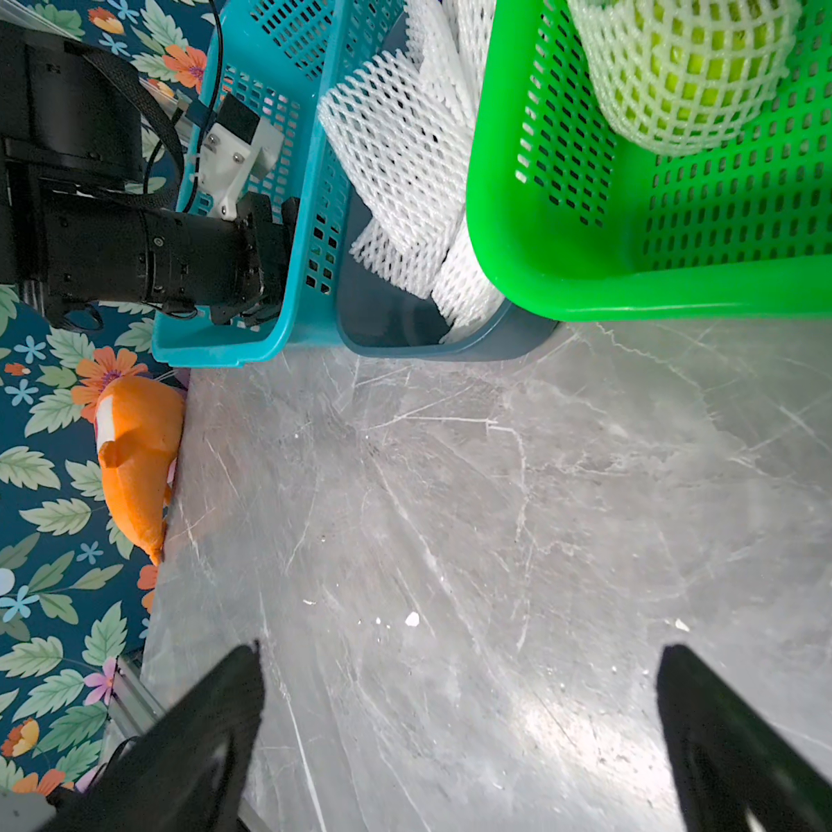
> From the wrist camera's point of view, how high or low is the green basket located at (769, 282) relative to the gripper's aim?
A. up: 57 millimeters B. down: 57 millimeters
A
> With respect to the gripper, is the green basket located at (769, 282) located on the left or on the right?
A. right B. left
A
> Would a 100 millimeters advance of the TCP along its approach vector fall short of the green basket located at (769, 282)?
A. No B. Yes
A
